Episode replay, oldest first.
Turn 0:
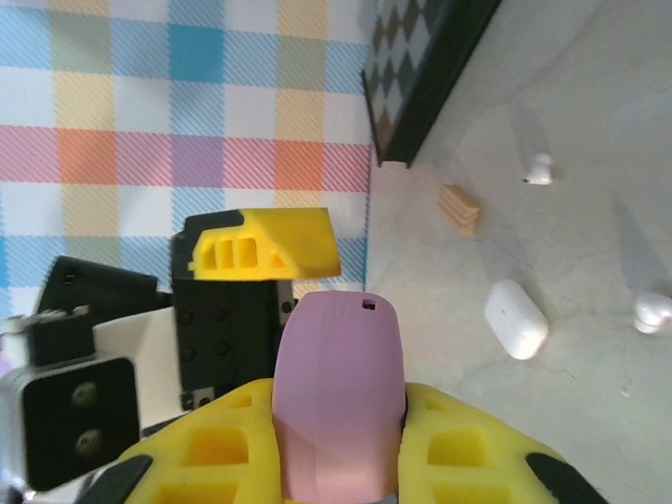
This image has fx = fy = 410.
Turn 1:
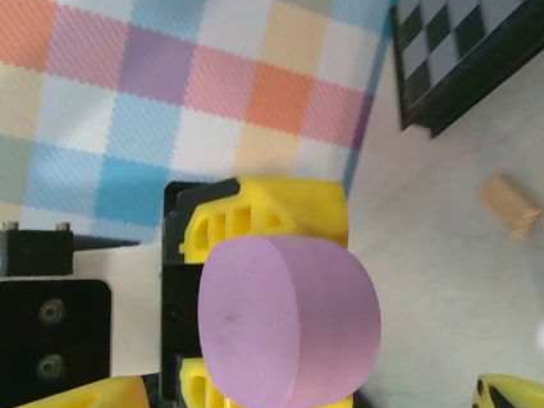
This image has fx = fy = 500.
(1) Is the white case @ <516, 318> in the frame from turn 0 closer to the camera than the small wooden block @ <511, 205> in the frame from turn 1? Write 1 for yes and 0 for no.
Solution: 1
